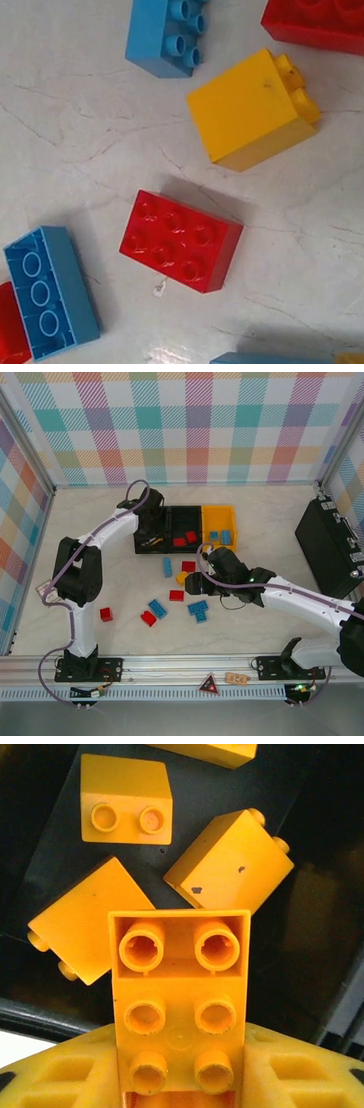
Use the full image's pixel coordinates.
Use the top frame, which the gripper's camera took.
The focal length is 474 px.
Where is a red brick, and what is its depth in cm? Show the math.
Location: (180, 239)
Edge pixels: (127, 225), (230, 262)
Size in the image = √((230 − 127)² + (262 − 225)²) = 109 px
Actual size ≈ 5.1 cm
Distance = focal length × actual size ÷ size in the image = 474 × 5.1 ÷ 109 = 22.2 cm
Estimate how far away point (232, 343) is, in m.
0.212
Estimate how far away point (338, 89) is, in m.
0.196
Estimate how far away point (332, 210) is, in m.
0.194
